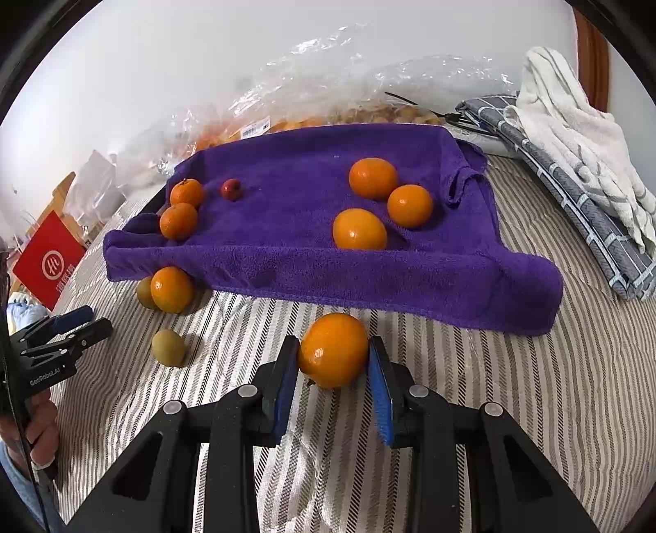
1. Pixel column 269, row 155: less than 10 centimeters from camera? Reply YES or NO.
NO
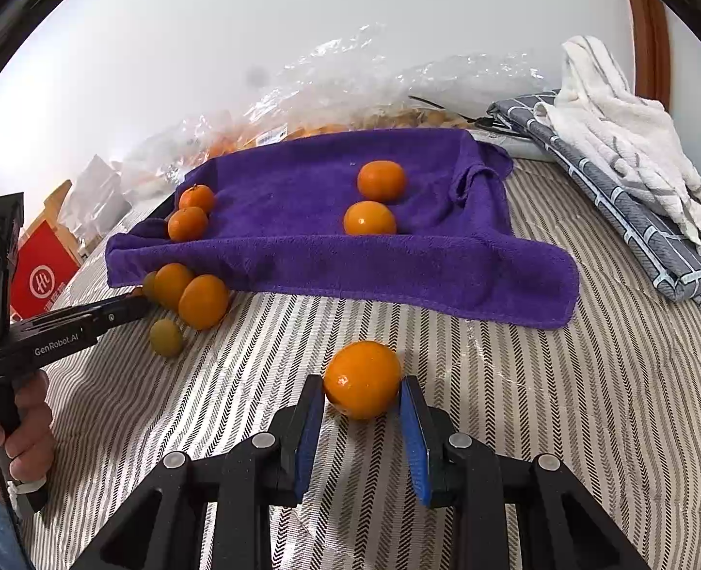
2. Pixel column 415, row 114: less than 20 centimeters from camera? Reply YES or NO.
NO
